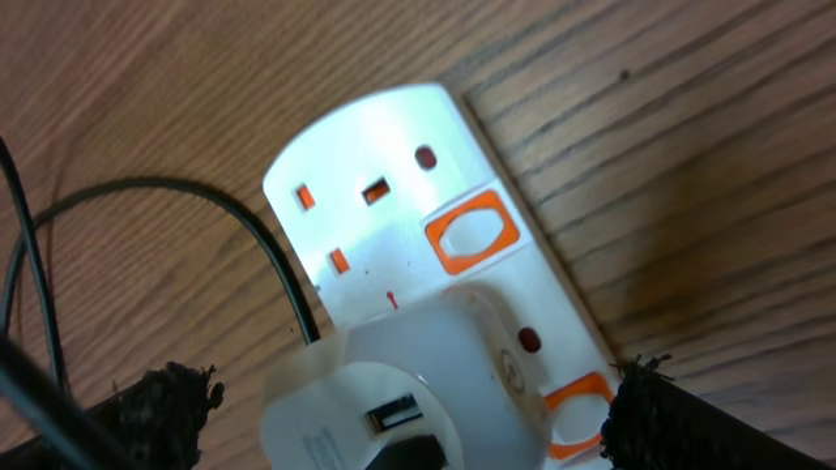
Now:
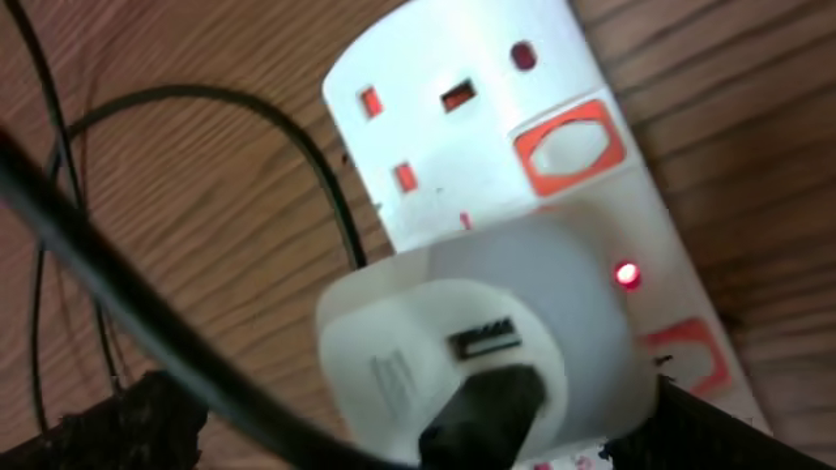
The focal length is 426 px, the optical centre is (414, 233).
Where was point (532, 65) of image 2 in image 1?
[434, 165]
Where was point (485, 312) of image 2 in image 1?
[393, 389]
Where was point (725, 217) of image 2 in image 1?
[617, 278]
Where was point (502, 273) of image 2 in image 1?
[403, 355]
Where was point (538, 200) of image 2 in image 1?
[449, 278]
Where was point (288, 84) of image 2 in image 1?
[239, 174]
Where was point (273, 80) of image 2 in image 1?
[226, 170]
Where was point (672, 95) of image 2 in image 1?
[561, 177]
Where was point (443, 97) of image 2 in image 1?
[364, 192]
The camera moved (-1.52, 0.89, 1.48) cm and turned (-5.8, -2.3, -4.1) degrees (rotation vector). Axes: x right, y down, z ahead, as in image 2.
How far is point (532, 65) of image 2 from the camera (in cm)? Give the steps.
In image 1: (434, 165)
Lens distortion: small
With the camera's turn undone = (434, 165) rotated by (5.8, 2.3, 4.1) degrees = (458, 122)
Shift in x = 458 − 532 = -74 px
Pixels from centre = 458 − 414 = 44 px
Depth = (focal length × move right − pixels from centre × move ahead) / shift = (426 × (-1.52) − 44 × 1.48) / (-74) = (-647.52 − 65.12) / (-74) = -712.64 / (-74) = 9.6 cm
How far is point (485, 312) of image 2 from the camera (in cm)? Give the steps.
In image 1: (393, 389)
Lens distortion: small
With the camera's turn undone = (393, 389) rotated by (5.8, 2.3, 4.1) degrees = (401, 340)
Shift in x = 401 − 485 = -84 px
Pixels from centre = 401 − 414 = -13 px
Depth = (focal length × move right − pixels from centre × move ahead) / shift = (426 × (-1.52) − (-13) × 1.48) / (-84) = (-647.52 − (-19.24)) / (-84) = -628.28 / (-84) = 7.5 cm
